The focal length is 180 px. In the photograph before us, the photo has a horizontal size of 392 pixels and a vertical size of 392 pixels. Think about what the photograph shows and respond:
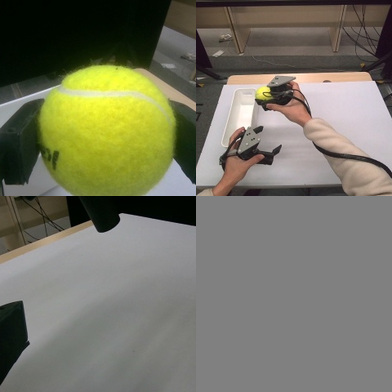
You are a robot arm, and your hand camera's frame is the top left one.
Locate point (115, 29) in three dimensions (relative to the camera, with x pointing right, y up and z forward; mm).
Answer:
(136, 535, 1401)

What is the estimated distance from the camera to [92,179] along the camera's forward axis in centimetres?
7.0

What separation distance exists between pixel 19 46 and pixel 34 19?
0.192 metres

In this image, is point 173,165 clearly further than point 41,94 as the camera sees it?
Yes

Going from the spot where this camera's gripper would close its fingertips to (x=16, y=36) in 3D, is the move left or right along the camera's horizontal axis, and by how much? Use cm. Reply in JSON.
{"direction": "left", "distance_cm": 51.1}

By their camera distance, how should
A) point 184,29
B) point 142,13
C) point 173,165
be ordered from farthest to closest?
point 184,29 → point 142,13 → point 173,165

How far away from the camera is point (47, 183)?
0.217 metres

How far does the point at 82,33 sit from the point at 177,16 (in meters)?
0.900

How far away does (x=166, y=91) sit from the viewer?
0.456 m

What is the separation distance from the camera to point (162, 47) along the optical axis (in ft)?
6.915

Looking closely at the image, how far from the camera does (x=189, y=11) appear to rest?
150.3cm

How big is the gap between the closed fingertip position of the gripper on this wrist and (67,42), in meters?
1.264

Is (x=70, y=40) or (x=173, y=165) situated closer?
(x=173, y=165)

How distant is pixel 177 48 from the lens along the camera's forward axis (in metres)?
2.103

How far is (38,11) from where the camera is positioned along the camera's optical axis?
104.4 centimetres

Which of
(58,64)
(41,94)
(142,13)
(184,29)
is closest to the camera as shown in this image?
(41,94)

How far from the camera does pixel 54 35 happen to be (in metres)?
1.197

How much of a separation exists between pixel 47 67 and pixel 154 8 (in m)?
0.837

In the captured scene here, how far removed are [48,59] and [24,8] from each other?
1.280 ft

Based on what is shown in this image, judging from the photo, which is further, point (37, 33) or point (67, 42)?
point (67, 42)

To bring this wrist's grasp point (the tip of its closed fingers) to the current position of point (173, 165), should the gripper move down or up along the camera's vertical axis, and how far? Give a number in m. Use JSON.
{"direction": "down", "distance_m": 0.098}

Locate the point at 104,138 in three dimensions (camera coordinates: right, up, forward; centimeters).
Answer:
(0.3, -1.5, 6.8)

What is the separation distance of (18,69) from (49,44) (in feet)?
0.932

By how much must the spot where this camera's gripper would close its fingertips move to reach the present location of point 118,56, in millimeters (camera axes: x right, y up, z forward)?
(170, 359, 1390)

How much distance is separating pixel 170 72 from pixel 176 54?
1.325 ft

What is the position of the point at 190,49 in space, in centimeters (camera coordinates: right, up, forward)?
(106.2, 55.9, 210.0)

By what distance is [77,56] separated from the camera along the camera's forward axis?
1418 mm
